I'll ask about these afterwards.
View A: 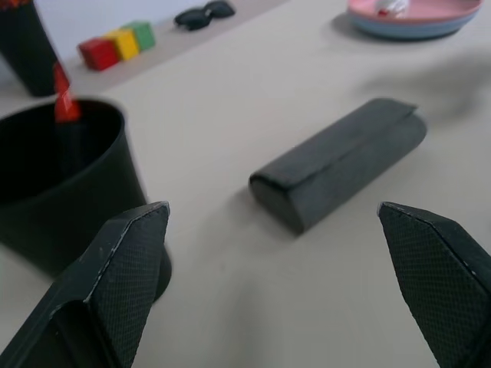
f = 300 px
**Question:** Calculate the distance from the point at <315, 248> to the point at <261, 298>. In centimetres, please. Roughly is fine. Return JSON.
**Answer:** {"answer_cm": 5}

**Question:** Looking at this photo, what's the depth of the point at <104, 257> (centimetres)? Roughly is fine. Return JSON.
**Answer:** {"answer_cm": 6}

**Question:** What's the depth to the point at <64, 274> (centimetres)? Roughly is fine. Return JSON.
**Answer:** {"answer_cm": 6}

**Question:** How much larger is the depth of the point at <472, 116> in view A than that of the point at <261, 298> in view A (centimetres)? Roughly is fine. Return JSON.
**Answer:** {"answer_cm": 10}

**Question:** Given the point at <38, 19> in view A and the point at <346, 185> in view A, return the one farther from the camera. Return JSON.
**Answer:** {"answer": "point at <38, 19> in view A"}

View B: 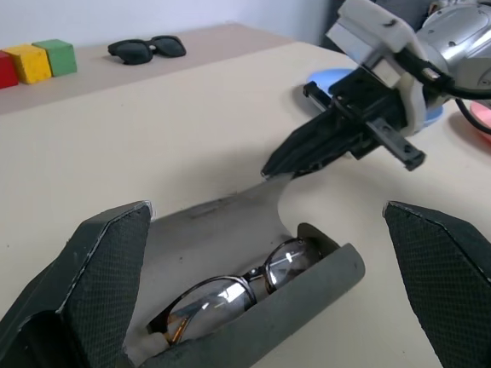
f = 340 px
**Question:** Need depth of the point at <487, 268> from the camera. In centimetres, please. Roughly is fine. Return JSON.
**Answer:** {"answer_cm": 6}

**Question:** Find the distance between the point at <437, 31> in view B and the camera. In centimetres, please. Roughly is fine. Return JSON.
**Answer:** {"answer_cm": 25}

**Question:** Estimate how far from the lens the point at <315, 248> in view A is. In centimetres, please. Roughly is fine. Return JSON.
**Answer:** {"answer_cm": 21}

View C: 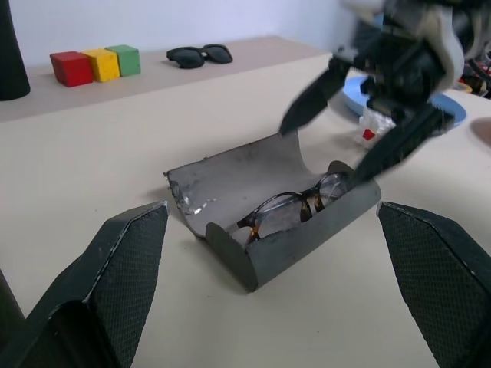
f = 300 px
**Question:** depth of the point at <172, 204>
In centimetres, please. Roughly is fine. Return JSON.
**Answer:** {"answer_cm": 26}

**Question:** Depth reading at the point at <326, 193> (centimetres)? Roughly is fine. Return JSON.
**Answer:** {"answer_cm": 25}

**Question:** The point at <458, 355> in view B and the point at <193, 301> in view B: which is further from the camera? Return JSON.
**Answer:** {"answer": "point at <193, 301> in view B"}

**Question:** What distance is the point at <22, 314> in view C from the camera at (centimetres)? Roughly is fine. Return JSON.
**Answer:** {"answer_cm": 17}

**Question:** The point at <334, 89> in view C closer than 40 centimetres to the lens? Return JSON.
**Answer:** {"answer": true}

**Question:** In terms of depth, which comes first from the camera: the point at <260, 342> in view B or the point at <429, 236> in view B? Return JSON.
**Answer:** {"answer": "point at <429, 236> in view B"}

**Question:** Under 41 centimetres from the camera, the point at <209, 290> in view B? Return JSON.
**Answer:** {"answer": true}

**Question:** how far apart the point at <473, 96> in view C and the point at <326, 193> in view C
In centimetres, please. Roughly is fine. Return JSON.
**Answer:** {"answer_cm": 58}

